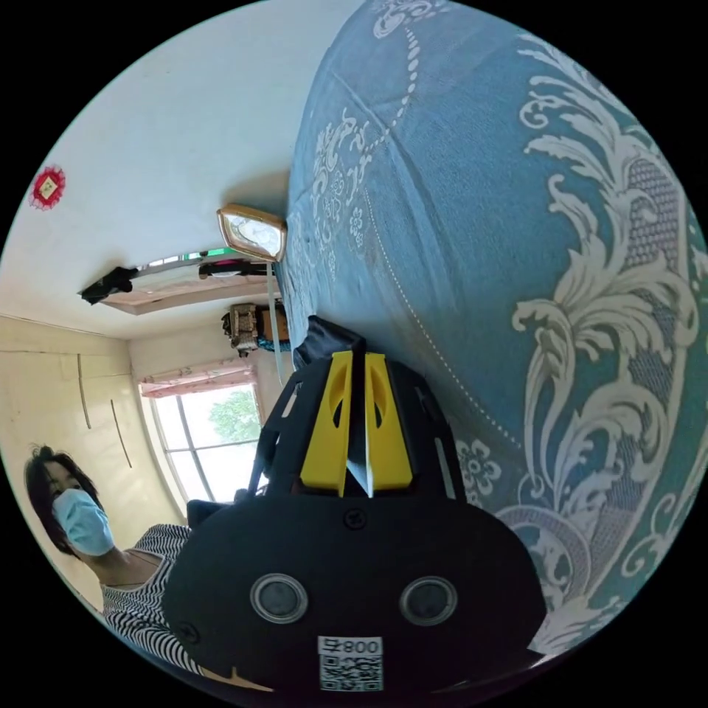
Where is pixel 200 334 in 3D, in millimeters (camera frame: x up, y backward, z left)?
(455, -2881, 2616)

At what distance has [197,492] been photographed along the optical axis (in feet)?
9.866

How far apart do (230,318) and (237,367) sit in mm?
978

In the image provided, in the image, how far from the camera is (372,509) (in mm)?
47

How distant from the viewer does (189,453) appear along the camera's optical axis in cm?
297.0

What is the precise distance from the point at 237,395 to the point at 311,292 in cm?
346.4

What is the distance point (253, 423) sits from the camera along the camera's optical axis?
338.3 cm

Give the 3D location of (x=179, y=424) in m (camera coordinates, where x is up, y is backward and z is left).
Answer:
(-1.168, -2.916, 3.315)

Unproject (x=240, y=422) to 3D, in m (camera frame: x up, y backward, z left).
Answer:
(-1.105, -3.311, 2.120)

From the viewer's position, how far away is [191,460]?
298.7cm

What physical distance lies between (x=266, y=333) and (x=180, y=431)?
2.732 metres

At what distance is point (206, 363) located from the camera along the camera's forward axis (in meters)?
2.942

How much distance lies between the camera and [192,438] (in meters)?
3.015

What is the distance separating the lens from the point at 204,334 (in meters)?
2.904

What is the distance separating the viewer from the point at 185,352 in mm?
2805

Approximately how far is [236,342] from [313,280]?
235.4cm
